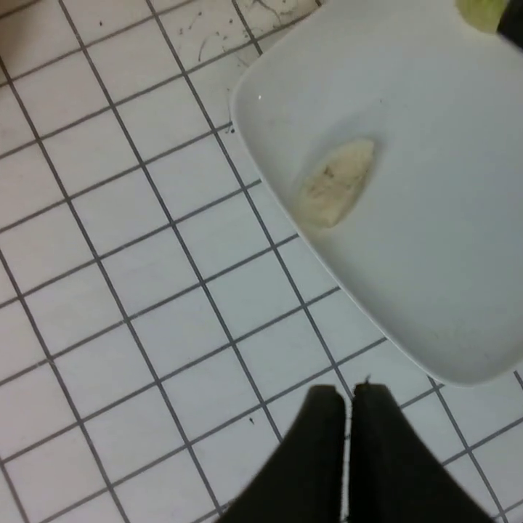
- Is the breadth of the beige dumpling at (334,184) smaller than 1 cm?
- no
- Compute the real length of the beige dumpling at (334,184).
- 5.7 cm
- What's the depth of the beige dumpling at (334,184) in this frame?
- 37.5 cm
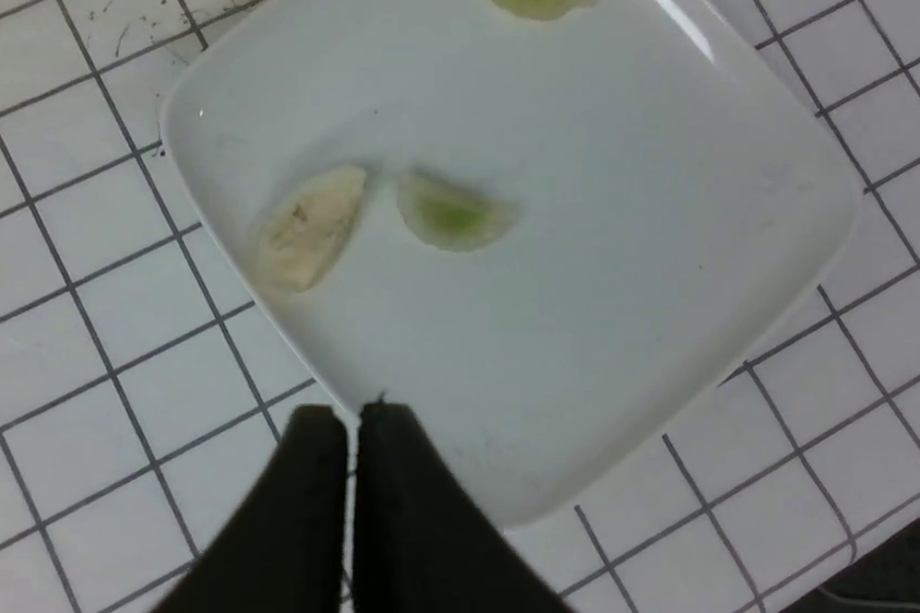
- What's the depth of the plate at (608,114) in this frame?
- 43.7 cm
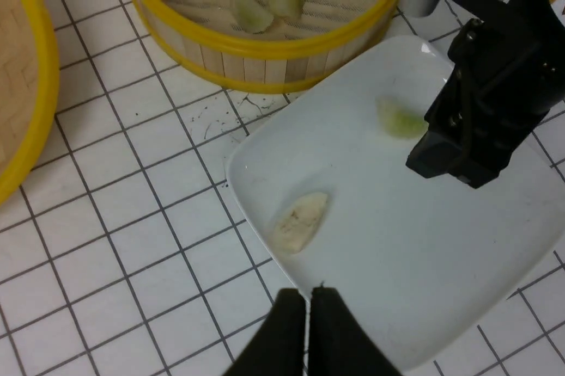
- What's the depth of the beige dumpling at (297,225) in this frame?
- 39.3 cm
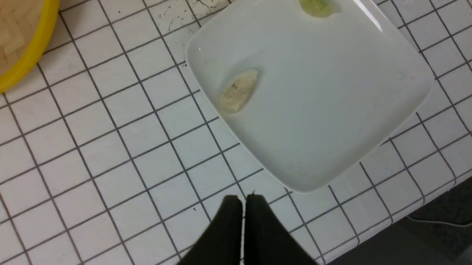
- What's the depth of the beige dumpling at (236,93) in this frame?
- 37.4 cm
